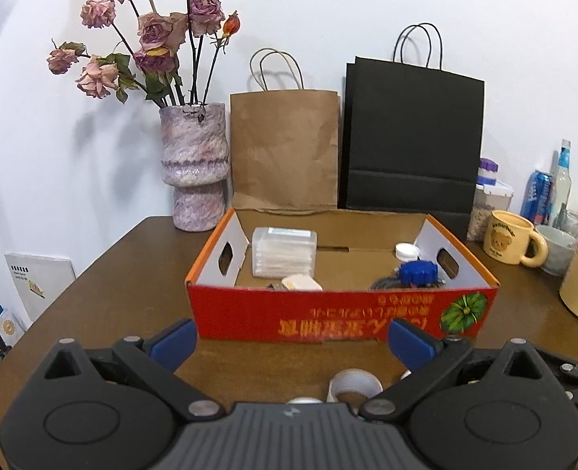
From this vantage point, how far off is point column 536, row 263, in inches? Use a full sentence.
From the lens, point column 536, row 263 is about 16.5 inches away.
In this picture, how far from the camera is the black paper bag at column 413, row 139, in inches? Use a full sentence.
The estimated depth of the black paper bag at column 413, row 139 from the camera is 18.7 inches.
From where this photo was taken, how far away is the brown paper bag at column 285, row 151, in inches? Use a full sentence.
Relative to the camera, the brown paper bag at column 285, row 151 sits at a depth of 21.4 inches.
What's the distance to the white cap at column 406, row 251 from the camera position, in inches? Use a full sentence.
The distance between the lens and the white cap at column 406, row 251 is 18.3 inches.
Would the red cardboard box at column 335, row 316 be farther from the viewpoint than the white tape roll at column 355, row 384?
yes
